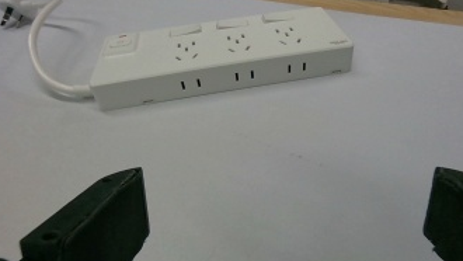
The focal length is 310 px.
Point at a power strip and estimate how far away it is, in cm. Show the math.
Location: (222, 55)
Opposite edges: (92, 76), (345, 35)
Size in the image = √((345 − 92)² + (76 − 35)²) = 256 px
True size ≈ 21.0 cm
Depth = focal length × true size / size in the image = 310 × 21.0 / 256 = 25.4 cm
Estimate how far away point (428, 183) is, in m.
0.178
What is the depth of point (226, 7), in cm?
38.1
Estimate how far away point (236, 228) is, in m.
0.166
